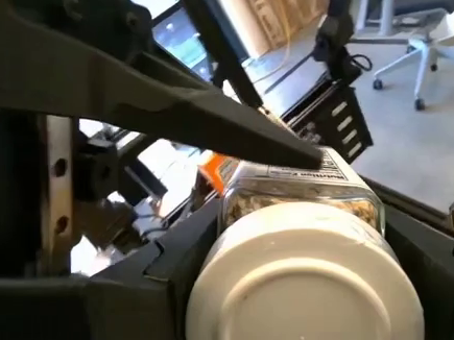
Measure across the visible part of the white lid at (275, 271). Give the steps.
Actual size ≈ 3.8 cm
Edges: (202, 271), (402, 271)
Size in pixels = 402 - 202 = 200 px
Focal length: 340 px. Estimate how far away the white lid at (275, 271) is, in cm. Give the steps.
Distance from the camera = focal length · actual size / size in pixels = 340 · 3.8 / 200 = 6.5 cm
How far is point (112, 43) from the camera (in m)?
0.10
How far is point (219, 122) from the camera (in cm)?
8.6
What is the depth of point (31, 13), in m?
0.08
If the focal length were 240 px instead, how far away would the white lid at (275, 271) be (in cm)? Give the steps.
Distance from the camera = focal length · actual size / size in pixels = 240 · 3.8 / 200 = 4.6 cm
